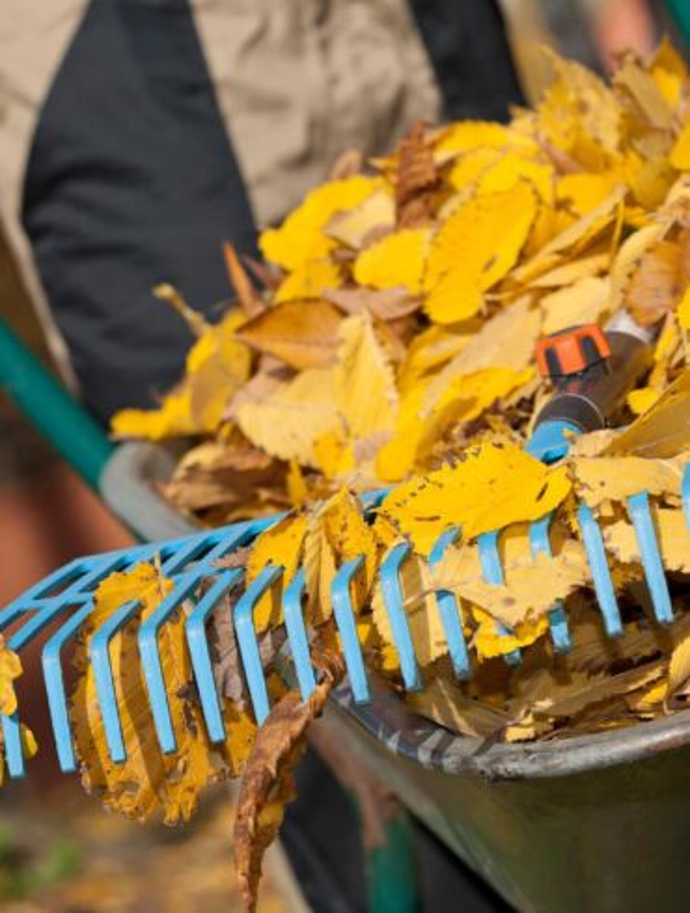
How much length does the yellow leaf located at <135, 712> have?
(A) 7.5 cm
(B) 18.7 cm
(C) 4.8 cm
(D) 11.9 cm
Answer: D
